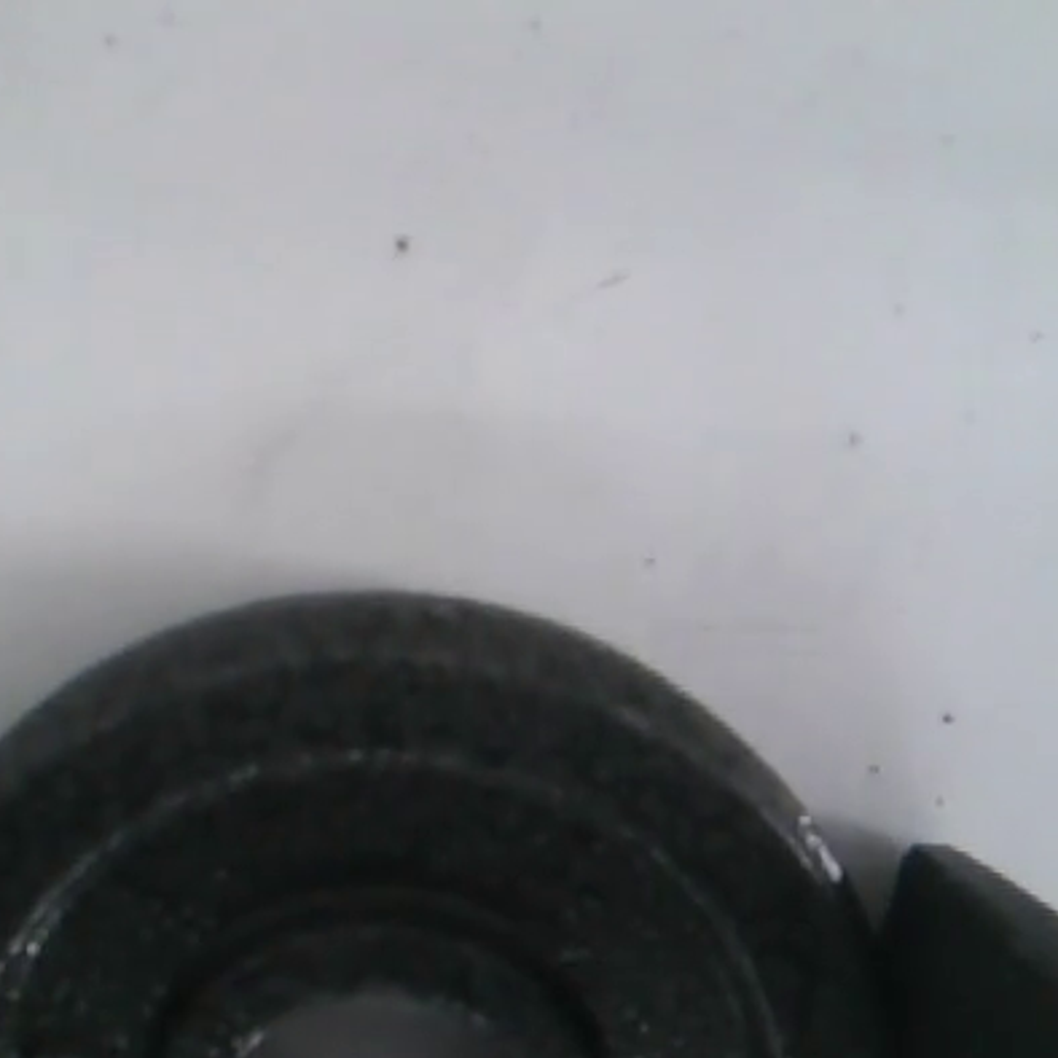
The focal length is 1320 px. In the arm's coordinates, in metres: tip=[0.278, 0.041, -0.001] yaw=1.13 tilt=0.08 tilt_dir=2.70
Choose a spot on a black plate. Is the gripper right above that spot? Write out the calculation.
Black plate: at (369, 809)
Spot straight below the gripper: (381, 934)
Error right in the picture ≈ -0.001 m
Error up in the picture ≈ 0.018 m
Picture right, in the arm's axes = (cos(yaw), sin(yaw)) = (cos(1.13), sin(1.13)) = (0.427, 0.904)
Picture up, in the arm's axes = (-sin(yaw), cos(yaw)) = (-0.904, 0.427)
Move = error right × picture right + error up × picture up = -0.001 × (0.427, 0.904) + 0.018 × (-0.904, 0.427) = (-0.017, 0.007) m
Target = tip + move = (0.278, 0.041) + (-0.017, 0.007) = (0.261, 0.048) m
Length of the move = √((-0.017)² + 0.007²) = 0.018 m
Lined up (within 0.02 m)? 0.018 < 0.02, so yes
